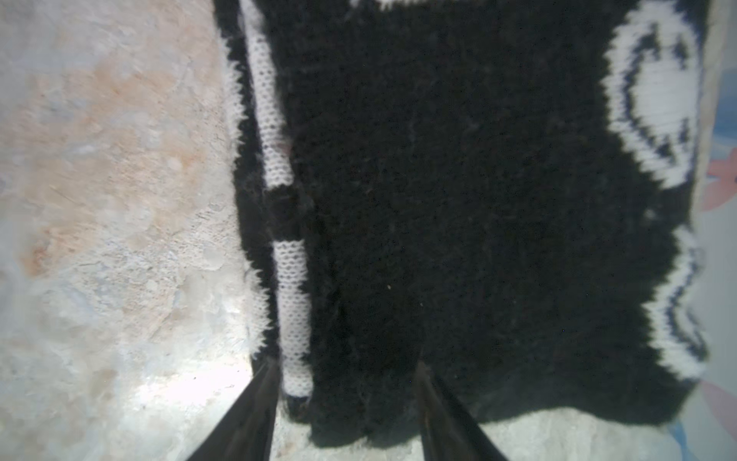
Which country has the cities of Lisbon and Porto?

Lisbon and Porto are in Portugal.

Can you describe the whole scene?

A dark knitted fabric with white stripes and curved white designs lies folded on a mottled beige and tan surface. Two dark gripper fingers reach in from the bottom edge. Along the right side is a strip of pale blue with pinkish-red shapes.

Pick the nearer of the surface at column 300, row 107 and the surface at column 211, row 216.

The surface at column 300, row 107 sits closer.

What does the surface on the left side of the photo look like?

It is a mottled, stone-like surface in cream, tan and light brown.

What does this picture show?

It shows a folded black knitted cloth with white patterns, with the tips of a dark gripper at the bottom edge.

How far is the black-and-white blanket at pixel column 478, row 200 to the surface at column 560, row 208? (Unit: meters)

Estimated: 0.037 metres.

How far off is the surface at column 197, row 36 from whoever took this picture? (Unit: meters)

It's 0.113 metres away.

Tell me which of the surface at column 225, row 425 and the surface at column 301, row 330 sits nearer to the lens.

The surface at column 225, row 425 sits closer.

